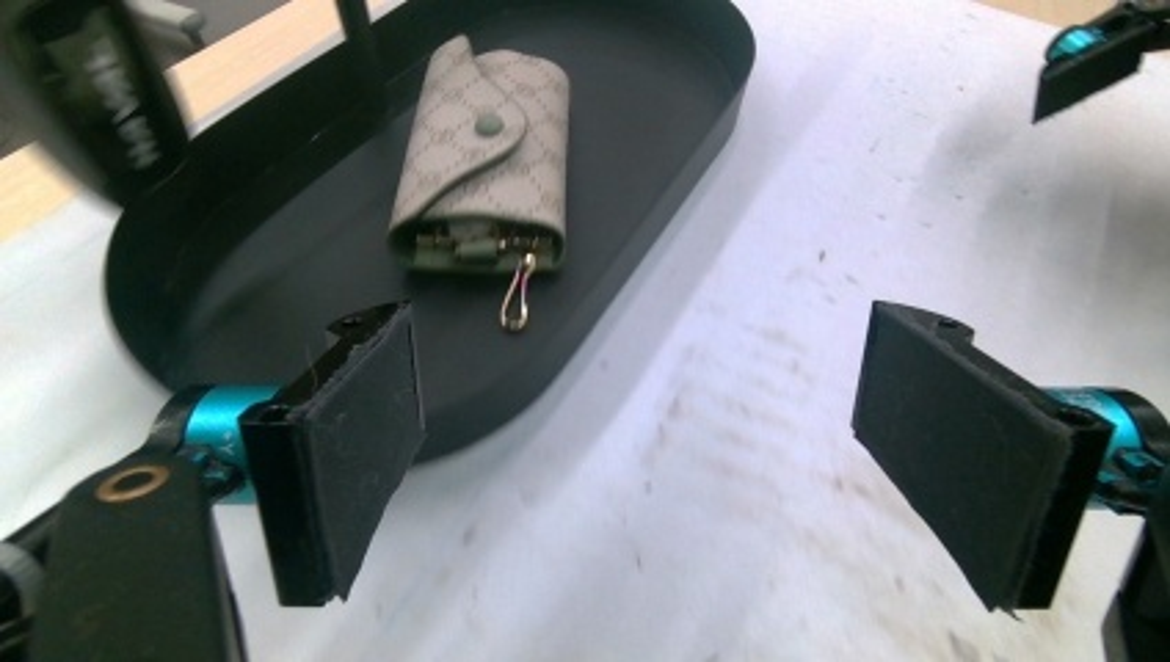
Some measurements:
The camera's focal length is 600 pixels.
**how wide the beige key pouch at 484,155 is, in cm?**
5.9 centimeters

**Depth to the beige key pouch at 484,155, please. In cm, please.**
21.0 centimeters

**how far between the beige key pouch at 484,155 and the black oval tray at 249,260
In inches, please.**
3.7 inches

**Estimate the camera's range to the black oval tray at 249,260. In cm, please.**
21.8 centimeters

